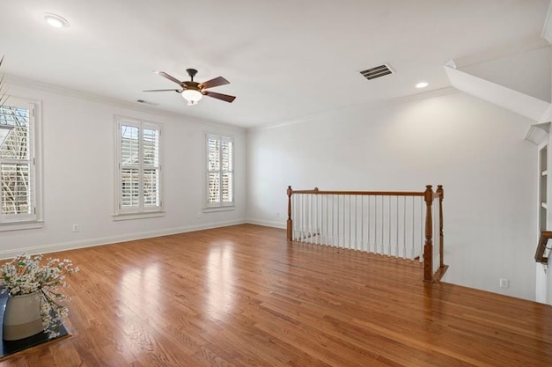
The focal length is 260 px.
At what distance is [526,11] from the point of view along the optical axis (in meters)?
2.52

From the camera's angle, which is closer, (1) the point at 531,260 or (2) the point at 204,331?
(2) the point at 204,331

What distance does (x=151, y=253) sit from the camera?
4.60 m

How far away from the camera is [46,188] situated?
4.54m

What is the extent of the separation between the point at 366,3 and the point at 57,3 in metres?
2.97

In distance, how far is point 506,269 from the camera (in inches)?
156

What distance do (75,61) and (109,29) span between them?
1.25 metres

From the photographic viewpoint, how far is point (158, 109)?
5.97 meters

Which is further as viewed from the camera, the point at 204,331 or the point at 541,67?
the point at 541,67

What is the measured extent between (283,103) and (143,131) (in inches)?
127

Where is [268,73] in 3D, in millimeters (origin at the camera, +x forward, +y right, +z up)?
(3984, -122, 1708)

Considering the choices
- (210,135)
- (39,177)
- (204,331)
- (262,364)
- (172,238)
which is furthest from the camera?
(210,135)

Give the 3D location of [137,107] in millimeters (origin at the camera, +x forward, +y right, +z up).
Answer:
(5664, -3055, 1673)

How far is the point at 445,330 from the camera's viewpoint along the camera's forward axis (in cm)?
216

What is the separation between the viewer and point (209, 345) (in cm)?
196

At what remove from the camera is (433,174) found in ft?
15.5

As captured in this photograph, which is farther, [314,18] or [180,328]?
[314,18]

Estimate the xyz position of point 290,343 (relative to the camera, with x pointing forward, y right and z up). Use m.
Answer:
(1.98, 0.12, -1.24)

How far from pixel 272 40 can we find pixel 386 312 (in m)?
3.20

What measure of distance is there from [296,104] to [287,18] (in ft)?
9.72

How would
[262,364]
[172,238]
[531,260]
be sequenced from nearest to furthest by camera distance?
1. [262,364]
2. [531,260]
3. [172,238]

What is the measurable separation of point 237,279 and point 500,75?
430cm

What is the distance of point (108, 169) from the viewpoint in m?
5.29
